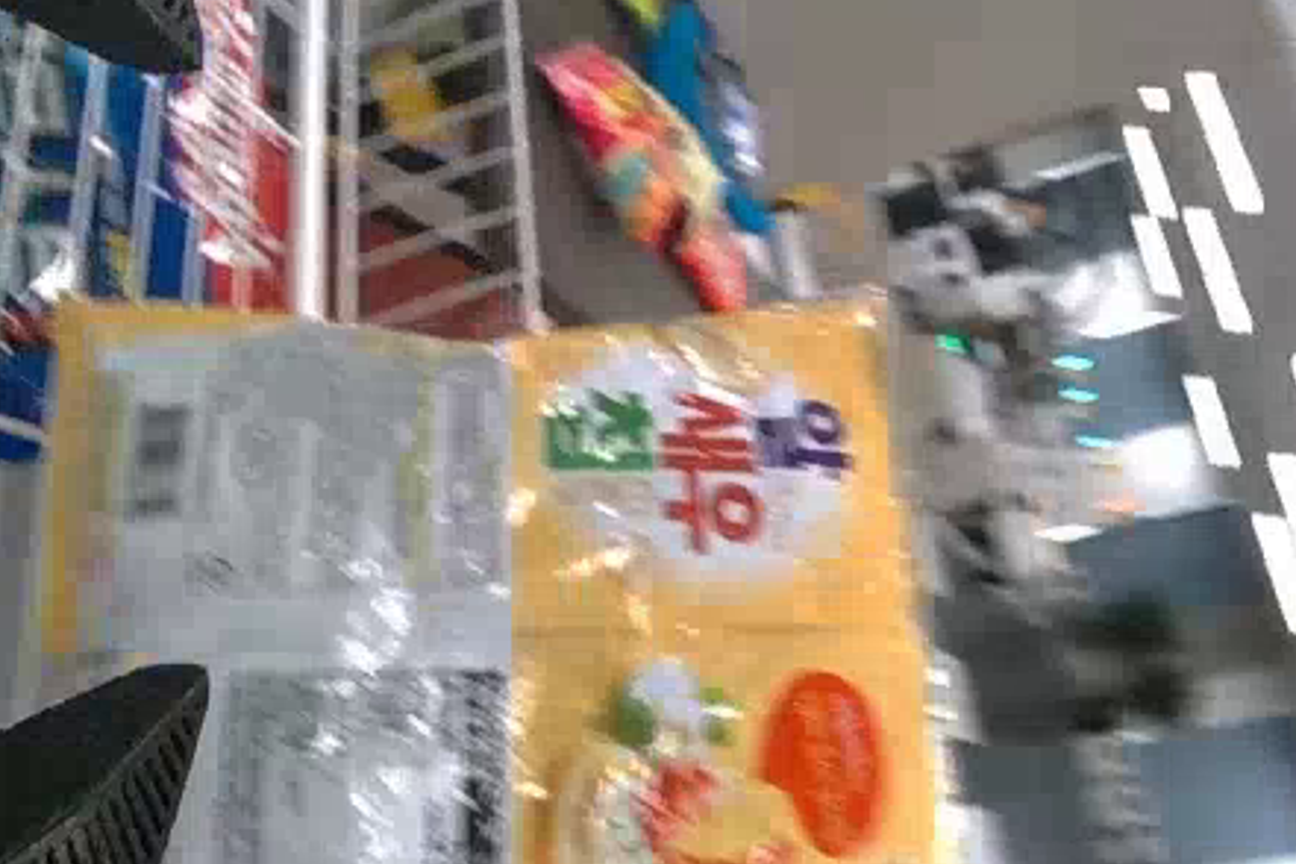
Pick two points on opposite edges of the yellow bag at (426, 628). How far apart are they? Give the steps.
Actual size ≈ 22.4 cm
Endpoints: (42, 630), (915, 627)
Apparent size = √((915 - 42)² + (630 - 627)²) = 873 px
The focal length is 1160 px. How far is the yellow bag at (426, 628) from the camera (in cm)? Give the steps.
Distance = focal length · actual size / apparent size = 1160 · 22.4 / 873 = 29.8 cm
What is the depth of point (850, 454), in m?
0.326
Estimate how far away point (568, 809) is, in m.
0.275
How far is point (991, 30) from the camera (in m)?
2.160
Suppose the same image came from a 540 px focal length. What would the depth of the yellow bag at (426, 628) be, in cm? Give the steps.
Distance = focal length · actual size / apparent size = 540 · 22.4 / 873 = 13.9 cm
